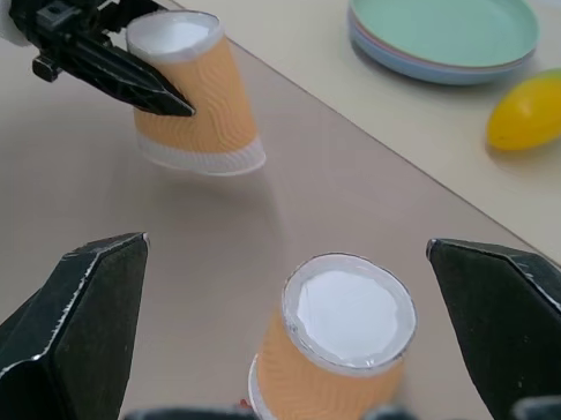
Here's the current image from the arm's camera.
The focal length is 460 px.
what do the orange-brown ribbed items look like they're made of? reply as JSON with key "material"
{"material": "paper"}

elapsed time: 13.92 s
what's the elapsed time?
The elapsed time is 13.92 s.

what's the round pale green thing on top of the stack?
It's a plate.

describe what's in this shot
A wrist or gripper camera looks down at an upside-down paper cup between its dark jaws, while another black gripper holds a second cup nearby, with stacked dishes and a yellow object in the background.

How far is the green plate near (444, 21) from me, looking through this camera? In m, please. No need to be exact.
About 0.51 m

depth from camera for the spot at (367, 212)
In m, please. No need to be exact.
About 0.34 m

